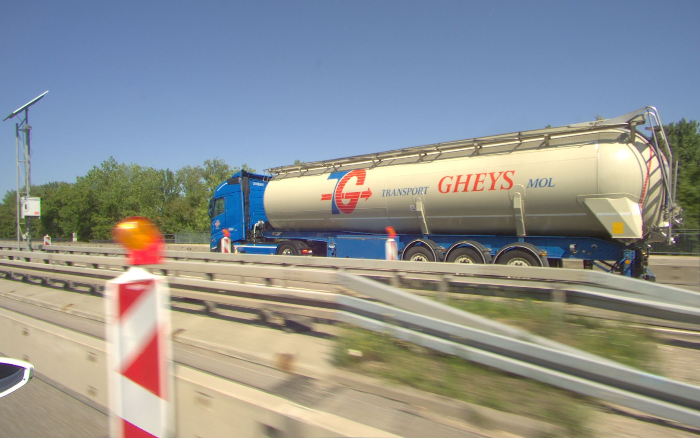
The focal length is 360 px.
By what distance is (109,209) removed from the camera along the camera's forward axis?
52.1 m

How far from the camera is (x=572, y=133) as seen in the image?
27.3ft

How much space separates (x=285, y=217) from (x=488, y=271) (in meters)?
9.49

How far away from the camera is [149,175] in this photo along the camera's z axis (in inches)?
2148

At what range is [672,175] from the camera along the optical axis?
23.1 ft

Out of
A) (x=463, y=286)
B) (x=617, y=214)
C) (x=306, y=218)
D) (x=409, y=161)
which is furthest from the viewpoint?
(x=306, y=218)

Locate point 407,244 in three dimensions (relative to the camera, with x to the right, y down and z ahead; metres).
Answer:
(1.64, 0.51, 10.37)

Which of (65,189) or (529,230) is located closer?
(529,230)

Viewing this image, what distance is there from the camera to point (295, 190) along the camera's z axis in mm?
13201

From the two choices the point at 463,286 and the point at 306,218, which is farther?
the point at 306,218

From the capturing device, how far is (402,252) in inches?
409

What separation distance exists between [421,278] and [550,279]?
2.02 metres

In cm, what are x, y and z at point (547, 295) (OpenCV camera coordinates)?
(299, 102, 544)

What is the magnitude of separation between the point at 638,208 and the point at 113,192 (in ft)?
207

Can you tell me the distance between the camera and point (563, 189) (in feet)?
26.1

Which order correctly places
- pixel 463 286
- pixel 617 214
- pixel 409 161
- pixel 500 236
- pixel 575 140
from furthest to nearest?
1. pixel 409 161
2. pixel 500 236
3. pixel 575 140
4. pixel 617 214
5. pixel 463 286

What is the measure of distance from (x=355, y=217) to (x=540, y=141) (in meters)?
5.63

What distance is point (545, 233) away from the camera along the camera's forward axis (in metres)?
8.79

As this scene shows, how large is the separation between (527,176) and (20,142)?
18171 millimetres

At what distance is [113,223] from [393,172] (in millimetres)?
52884

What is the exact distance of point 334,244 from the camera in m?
14.3

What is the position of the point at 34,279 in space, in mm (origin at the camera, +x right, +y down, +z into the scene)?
(-8934, 1448, 10117)

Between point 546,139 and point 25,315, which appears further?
point 546,139
